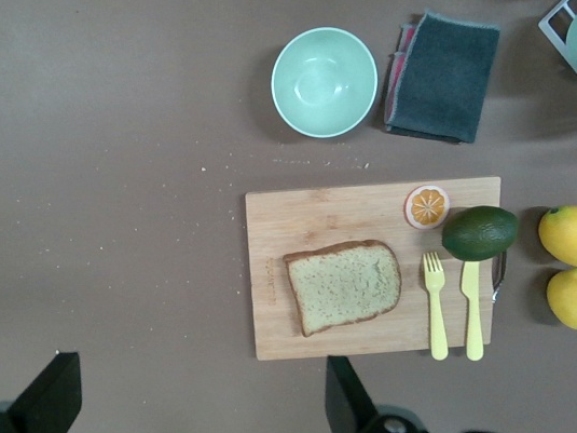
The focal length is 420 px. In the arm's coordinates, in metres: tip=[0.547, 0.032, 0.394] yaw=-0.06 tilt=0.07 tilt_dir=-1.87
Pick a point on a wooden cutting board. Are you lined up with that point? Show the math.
Wooden cutting board: pixel (290, 221)
Going straight down, the gripper lands at: (228, 203)
Error right in the image ≈ 0.082 m
Error up in the image ≈ -0.023 m
Image right, in the arm's axes = (cos(yaw), sin(yaw)) = (cos(-0.06), sin(-0.06)) = (0.998, -0.060)
Image up, in the arm's axes = (-sin(yaw), cos(yaw)) = (0.060, 0.998)
Move = error right * image right + error up * image up = 0.082 * (0.998, -0.060) + (-0.023) * (0.060, 0.998) = (0.080, -0.028) m
New position = tip + move = (0.547, 0.032) + (0.080, -0.028) = (0.627, 0.004) m
Length of the move = sqrt(0.080^2 + (-0.028)^2) = 0.085 m
Lined up (within 0.02 m)? 0.085 >= 0.02, so no
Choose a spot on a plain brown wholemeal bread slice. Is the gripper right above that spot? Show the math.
Plain brown wholemeal bread slice: pixel (345, 282)
Going straight down, the gripper lands at: (228, 203)
Error right in the image ≈ 0.153 m
Error up in the image ≈ -0.102 m
Image right, in the arm's axes = (cos(yaw), sin(yaw)) = (cos(-0.06), sin(-0.06)) = (0.998, -0.060)
Image up, in the arm's axes = (-sin(yaw), cos(yaw)) = (0.060, 0.998)
Move = error right * image right + error up * image up = 0.153 * (0.998, -0.060) + (-0.102) * (0.060, 0.998) = (0.147, -0.111) m
New position = tip + move = (0.547, 0.032) + (0.147, -0.111) = (0.694, -0.079) m
Length of the move = sqrt(0.147^2 + (-0.111)^2) = 0.184 m
Lined up (within 0.02 m)? 0.184 >= 0.02, so no
